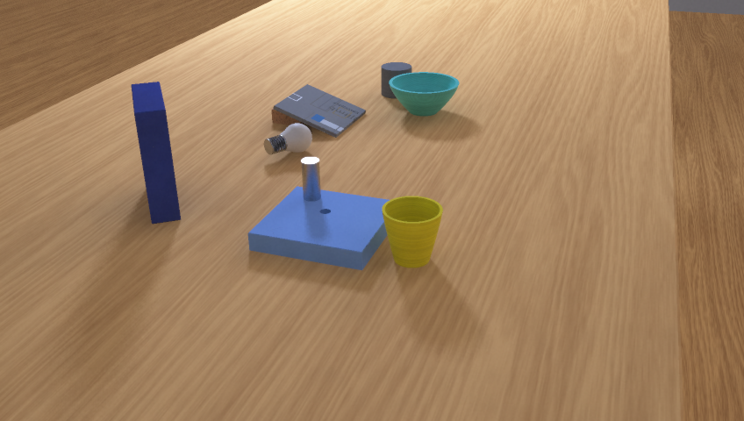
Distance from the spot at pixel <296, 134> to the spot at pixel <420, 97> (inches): 6.3 in
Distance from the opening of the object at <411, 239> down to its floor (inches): 1.6 in
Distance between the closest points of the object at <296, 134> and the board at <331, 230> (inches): 3.7 in
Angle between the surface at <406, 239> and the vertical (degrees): 12 deg
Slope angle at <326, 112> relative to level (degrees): 17 deg
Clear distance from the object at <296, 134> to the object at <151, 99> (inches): 3.8 in
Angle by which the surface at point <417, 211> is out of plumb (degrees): 11 deg
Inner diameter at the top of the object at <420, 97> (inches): 2.9 in
